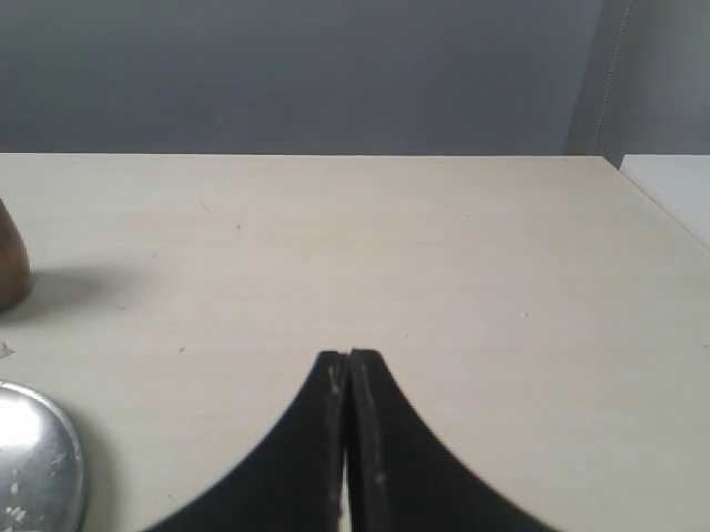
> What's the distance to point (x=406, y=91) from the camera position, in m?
0.892 metres
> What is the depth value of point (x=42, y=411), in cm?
32.2 centimetres
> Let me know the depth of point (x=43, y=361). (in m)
0.371 metres
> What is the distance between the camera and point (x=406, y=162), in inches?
26.1 inches
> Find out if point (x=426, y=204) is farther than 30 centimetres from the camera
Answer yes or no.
yes
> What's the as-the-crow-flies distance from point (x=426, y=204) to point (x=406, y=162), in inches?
4.2 inches
